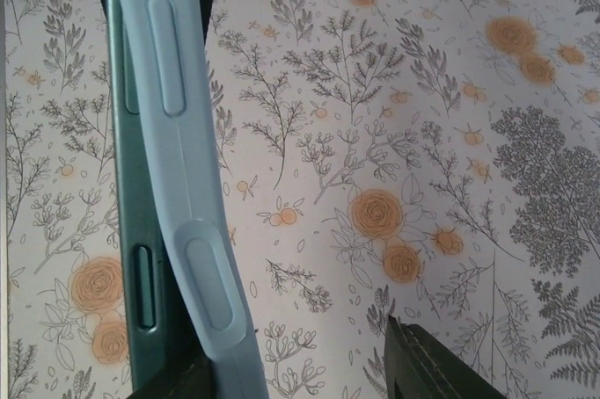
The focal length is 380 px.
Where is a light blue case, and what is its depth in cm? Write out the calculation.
Position in the image: (163, 21)
Edge pixels: (159, 217), (223, 205)
Span in pixels = √((223 − 159)² + (217 − 205)²) = 65 px
Real span ≈ 1.1 cm
Distance from the camera = focal length × real span / span in pixels = 380 × 1.1 / 65 = 6.4 cm
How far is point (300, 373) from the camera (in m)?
0.245
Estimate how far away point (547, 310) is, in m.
0.262
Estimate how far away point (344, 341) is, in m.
0.252
